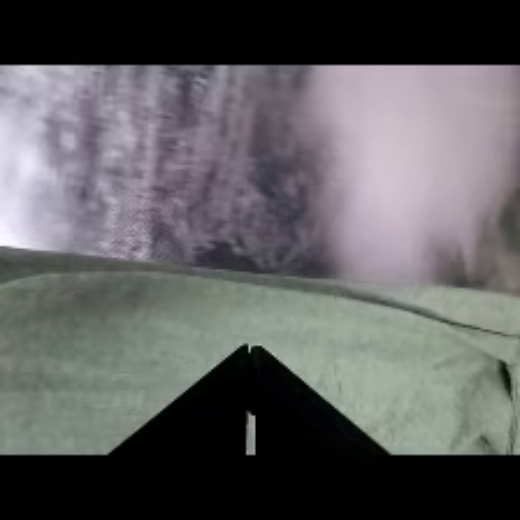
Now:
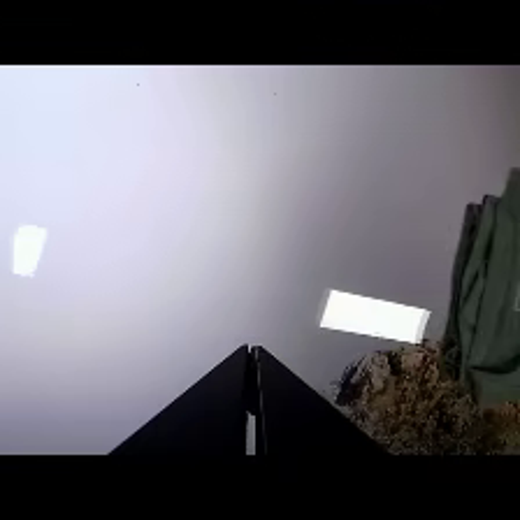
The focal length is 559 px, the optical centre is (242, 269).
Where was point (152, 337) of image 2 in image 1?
out of view
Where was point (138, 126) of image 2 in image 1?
out of view
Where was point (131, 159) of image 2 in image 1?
out of view
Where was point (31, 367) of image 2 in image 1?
out of view
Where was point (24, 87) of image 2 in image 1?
out of view
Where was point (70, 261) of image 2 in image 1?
out of view
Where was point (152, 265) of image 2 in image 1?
out of view
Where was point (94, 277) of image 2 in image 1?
out of view
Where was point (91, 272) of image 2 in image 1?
out of view
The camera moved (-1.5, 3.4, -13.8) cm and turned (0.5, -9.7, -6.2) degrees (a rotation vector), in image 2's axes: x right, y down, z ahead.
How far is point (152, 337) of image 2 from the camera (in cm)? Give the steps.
Match in image 1: out of view, so can't triangulate
Estimated depth ≈ 39.3 cm
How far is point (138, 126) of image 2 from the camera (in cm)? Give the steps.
Match in image 1: out of view, so can't triangulate
Estimated depth ≈ 35.5 cm
